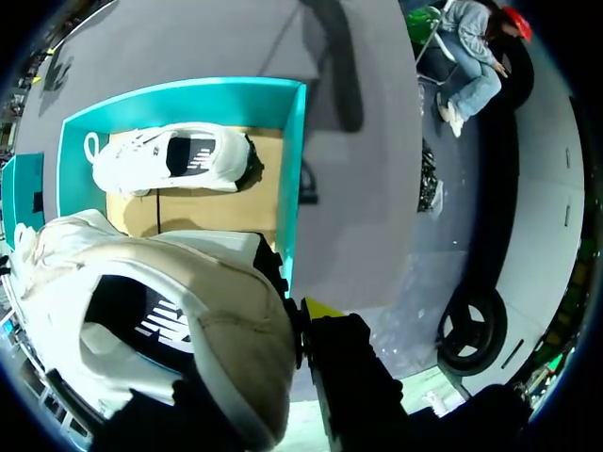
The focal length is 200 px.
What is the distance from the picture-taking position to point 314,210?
0.335 metres

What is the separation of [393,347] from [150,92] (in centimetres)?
232.6

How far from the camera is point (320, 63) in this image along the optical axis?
0.273m

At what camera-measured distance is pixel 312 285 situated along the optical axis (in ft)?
1.199

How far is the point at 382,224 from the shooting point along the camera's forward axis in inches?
14.21

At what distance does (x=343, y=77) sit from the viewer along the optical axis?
28.5 cm

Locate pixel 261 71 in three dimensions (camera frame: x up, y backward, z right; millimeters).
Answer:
(266, -264, -58)

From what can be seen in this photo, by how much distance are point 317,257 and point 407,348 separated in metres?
2.213

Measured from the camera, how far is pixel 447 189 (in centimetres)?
126.4

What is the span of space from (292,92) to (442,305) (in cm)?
233.7

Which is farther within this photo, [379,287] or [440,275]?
[440,275]

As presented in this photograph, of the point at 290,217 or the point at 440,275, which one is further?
the point at 440,275

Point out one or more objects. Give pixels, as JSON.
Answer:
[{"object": "shoe", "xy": [161, 320]}]

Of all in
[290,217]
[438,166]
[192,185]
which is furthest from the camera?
[438,166]

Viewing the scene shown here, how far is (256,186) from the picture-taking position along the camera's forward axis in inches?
12.11

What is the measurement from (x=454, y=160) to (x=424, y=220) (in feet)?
2.083

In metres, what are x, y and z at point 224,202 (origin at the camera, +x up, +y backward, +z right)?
(0.036, -0.306, -0.113)

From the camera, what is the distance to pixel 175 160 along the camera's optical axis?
23.3 centimetres
